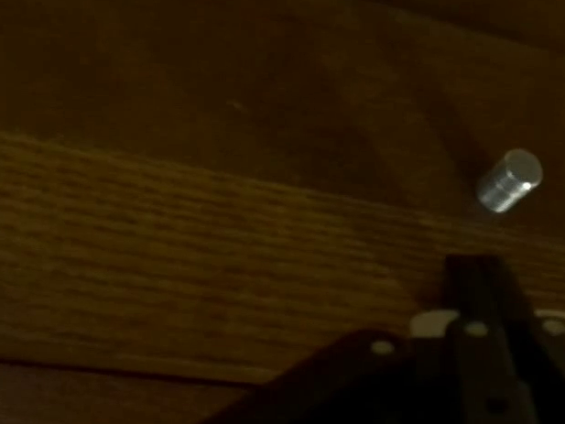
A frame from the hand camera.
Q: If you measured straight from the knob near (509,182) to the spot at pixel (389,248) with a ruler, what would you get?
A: 4.2 cm
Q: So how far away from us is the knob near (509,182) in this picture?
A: 19.7 cm
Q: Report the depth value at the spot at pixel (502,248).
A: 20.4 cm
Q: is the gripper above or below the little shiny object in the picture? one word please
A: below
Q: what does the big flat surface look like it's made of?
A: it looks like it's made of wood.
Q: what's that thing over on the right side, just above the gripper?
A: it's a small, shiny, silvery cylinder.
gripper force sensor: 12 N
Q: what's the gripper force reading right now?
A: 12 newtons
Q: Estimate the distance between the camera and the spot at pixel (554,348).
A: 11.6 cm
